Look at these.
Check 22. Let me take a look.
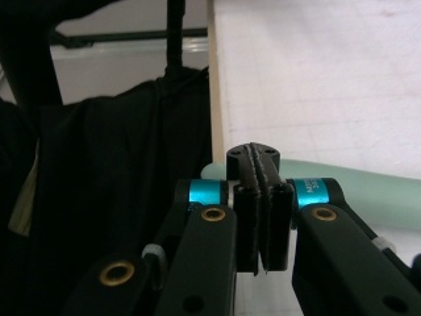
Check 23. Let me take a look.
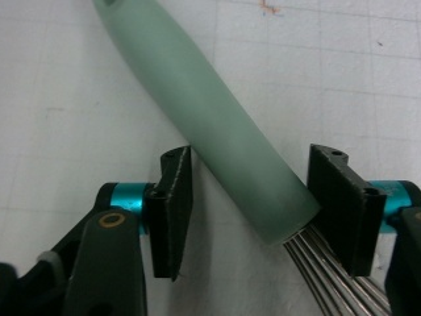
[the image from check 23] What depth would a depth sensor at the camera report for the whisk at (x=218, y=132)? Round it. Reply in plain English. The camera sees the whisk at (x=218, y=132) at a depth of 10 cm.
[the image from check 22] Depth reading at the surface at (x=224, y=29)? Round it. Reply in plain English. The camera is separated from the surface at (x=224, y=29) by 24 cm.
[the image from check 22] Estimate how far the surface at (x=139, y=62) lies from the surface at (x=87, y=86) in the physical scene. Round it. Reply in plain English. The segment joining the surface at (x=87, y=86) and the surface at (x=139, y=62) has a length of 24 cm.
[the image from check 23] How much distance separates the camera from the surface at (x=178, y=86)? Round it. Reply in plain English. From where the picture was taken, the surface at (x=178, y=86) is about 10 cm away.
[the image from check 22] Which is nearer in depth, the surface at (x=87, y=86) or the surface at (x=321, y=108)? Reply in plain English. Comparing the surface at (x=87, y=86) and the surface at (x=321, y=108), the smaller distance from the camera belongs to the surface at (x=321, y=108).
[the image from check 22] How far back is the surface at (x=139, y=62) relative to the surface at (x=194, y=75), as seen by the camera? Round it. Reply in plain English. The range offset of the surface at (x=139, y=62) beyond the surface at (x=194, y=75) is 96 cm.
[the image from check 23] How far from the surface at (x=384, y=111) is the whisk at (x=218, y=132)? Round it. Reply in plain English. The direct distance between the whisk at (x=218, y=132) and the surface at (x=384, y=111) works out to 7 cm.
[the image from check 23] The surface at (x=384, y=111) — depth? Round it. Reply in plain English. In camera coordinates, the surface at (x=384, y=111) has a depth of 12 cm.
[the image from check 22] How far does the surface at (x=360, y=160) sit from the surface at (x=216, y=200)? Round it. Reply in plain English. The straight-line distance between the surface at (x=216, y=200) and the surface at (x=360, y=160) is 11 cm.
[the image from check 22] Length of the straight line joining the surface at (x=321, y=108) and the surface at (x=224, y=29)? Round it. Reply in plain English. Straight-line distance, the surface at (x=321, y=108) to the surface at (x=224, y=29): 12 cm.
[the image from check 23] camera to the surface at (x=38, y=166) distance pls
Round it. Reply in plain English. The camera sees the surface at (x=38, y=166) at a depth of 11 cm.
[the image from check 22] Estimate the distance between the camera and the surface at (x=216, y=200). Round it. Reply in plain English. The image puts the surface at (x=216, y=200) at a depth of 9 cm.
